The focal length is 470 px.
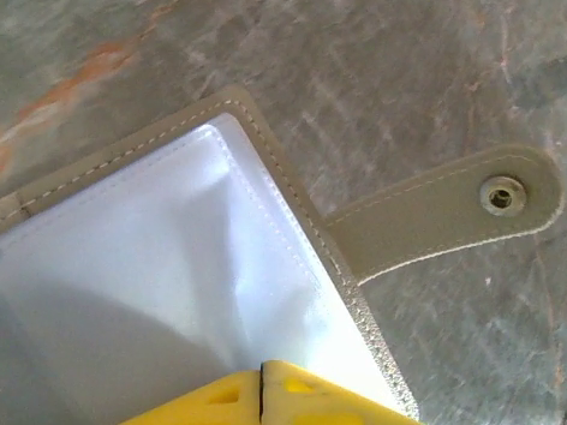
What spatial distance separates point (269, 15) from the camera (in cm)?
13.1

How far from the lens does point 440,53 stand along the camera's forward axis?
0.194 metres

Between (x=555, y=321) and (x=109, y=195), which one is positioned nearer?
(x=109, y=195)

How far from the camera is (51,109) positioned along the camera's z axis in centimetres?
8.7

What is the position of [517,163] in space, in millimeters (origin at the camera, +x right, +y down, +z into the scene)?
(42, -9, 86)

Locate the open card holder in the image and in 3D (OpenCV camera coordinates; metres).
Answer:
(125, 250), at (-0.029, 0.007, 0.084)

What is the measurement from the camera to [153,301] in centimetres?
8.6

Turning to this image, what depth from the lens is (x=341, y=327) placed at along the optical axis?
112mm

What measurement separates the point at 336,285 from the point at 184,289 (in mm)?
40

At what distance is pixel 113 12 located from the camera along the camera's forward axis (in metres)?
0.099

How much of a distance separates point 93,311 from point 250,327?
0.033m

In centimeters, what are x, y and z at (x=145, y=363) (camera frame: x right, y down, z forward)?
(-2.5, 2.7, 8.3)

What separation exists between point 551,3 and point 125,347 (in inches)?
13.49

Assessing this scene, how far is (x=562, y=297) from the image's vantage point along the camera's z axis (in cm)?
22.7

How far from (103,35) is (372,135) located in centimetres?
8.7

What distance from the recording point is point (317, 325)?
4.27 inches

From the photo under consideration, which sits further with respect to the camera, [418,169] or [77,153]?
[418,169]

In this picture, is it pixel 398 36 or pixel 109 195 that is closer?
pixel 109 195
